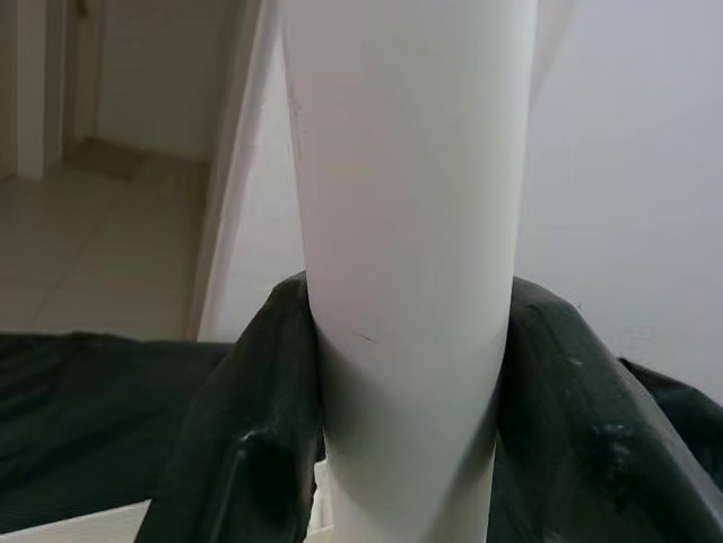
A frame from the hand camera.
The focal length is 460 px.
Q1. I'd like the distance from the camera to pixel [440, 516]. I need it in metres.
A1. 0.08 metres

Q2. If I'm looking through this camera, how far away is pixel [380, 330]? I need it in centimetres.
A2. 7 centimetres

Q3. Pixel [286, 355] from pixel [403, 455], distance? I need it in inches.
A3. 1 inch

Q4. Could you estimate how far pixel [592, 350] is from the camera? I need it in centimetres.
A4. 6 centimetres

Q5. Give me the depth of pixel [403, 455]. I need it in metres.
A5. 0.07 metres

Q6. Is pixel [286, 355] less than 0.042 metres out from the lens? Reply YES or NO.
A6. NO

